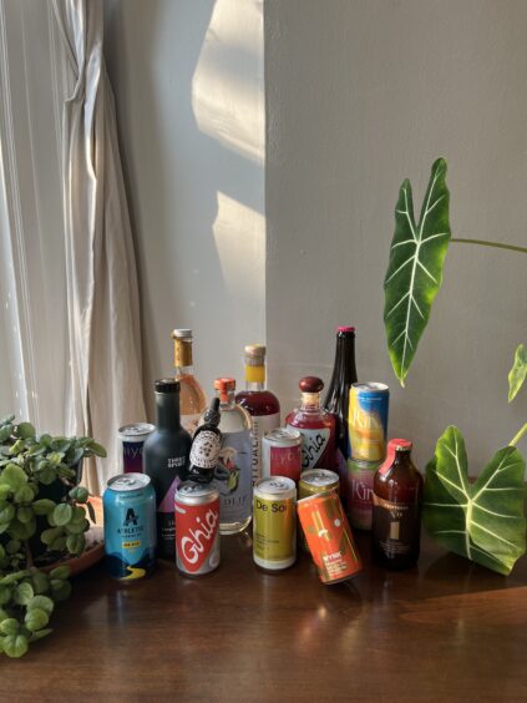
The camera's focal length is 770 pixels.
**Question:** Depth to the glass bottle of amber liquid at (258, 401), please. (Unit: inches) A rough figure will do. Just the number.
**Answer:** 45

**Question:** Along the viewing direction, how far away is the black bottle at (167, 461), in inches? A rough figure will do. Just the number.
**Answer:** 40

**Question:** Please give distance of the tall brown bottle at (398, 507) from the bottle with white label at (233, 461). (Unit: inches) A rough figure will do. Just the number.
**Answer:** 9

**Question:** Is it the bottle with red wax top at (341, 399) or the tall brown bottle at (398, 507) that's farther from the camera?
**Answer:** bottle with red wax top

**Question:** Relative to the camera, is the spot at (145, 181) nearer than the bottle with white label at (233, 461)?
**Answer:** nope

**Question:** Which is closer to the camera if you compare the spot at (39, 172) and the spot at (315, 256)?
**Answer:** spot at (315, 256)

